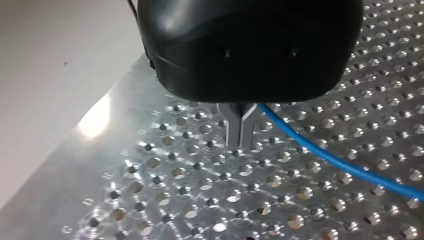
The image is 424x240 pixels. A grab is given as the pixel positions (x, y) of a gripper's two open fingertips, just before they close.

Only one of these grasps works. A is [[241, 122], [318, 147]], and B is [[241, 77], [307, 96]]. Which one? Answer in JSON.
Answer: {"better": "A", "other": "misses"}

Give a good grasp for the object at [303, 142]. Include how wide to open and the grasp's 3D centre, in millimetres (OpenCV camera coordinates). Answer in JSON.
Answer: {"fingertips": [[255, 146], [343, 141]], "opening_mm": 59, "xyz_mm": [56, 10, 204]}

